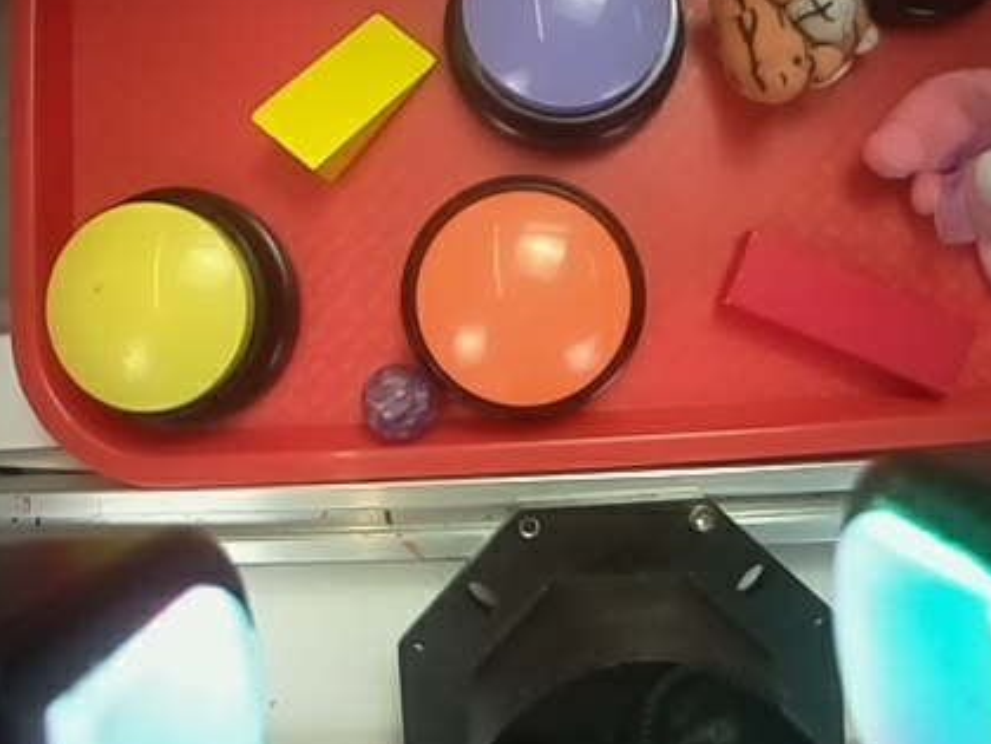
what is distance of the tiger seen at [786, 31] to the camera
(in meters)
Approximately 0.267 m.
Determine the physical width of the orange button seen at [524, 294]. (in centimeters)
Approximately 8.1 cm.
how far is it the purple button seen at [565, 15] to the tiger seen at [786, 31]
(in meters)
Approximately 0.077 m.
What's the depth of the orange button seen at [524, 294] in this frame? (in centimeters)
Approximately 25.7 cm.
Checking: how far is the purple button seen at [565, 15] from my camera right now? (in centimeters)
Approximately 25.9 cm.
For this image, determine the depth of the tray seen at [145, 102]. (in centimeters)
Approximately 29.0 cm.
